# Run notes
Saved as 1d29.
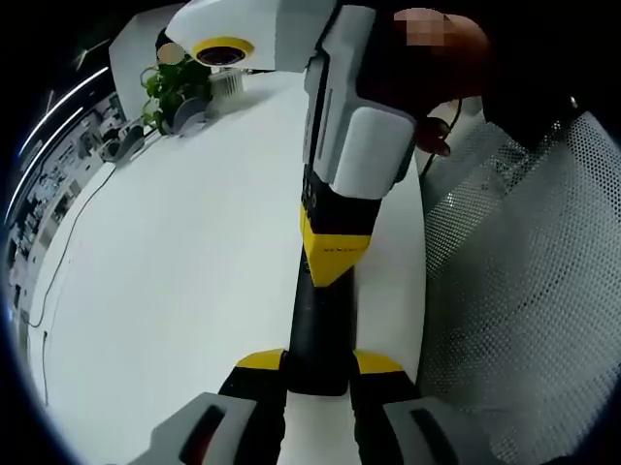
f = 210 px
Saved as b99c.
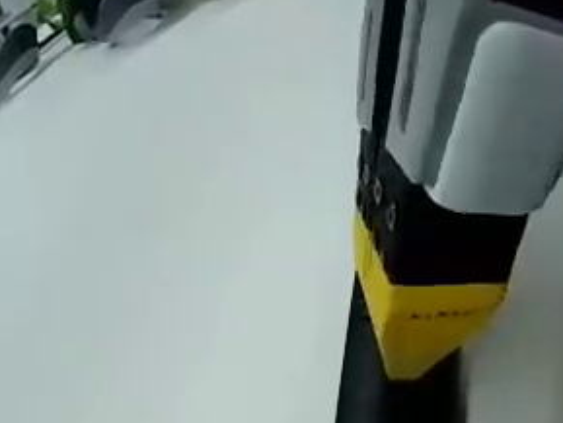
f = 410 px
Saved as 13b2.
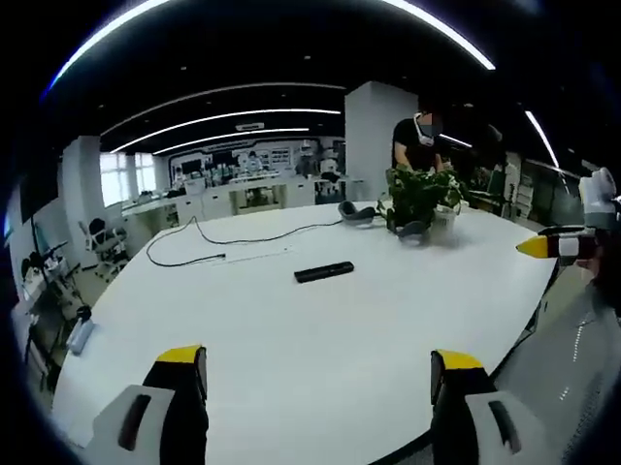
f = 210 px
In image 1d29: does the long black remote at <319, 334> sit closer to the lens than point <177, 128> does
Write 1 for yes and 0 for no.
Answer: 1
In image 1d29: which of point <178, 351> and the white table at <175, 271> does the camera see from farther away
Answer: My answer is the white table at <175, 271>.
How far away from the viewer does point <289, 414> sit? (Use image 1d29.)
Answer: Somewhere near 101 millimeters.
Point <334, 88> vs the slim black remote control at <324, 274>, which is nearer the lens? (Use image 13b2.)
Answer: The slim black remote control at <324, 274> is closer.
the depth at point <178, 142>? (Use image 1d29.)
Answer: Looks like 336 millimeters.
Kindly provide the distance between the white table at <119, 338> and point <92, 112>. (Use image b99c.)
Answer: I'd say 247 millimeters.
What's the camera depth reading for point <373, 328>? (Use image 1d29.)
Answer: About 134 millimeters from the camera.
